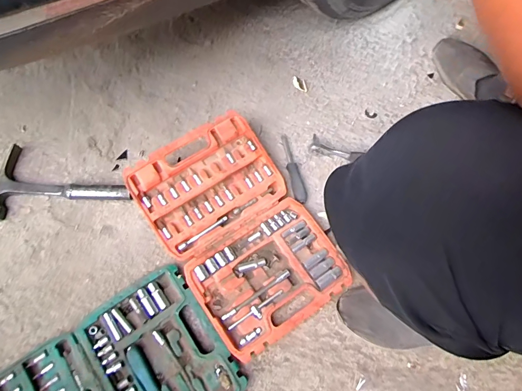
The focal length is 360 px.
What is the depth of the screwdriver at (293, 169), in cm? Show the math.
Edge pixels: (281, 135), (304, 203)
True size across the line of sight ≈ 14.3 cm
Size in pixels = √((304 - 281)² + (203 - 135)²) = 72 px
Distance from the camera = focal length × true size / size in pixels = 360 × 14.3 / 72 = 71.5 cm
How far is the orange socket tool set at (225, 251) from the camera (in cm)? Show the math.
Edge pixels: (176, 139), (299, 324)
True size across the line of sight ≈ 40.1 cm
Size in pixels = √((299 - 176)² + (324 - 139)²) = 222 px
Distance from the camera = focal length × true size / size in pixels = 360 × 40.1 / 222 = 65.0 cm
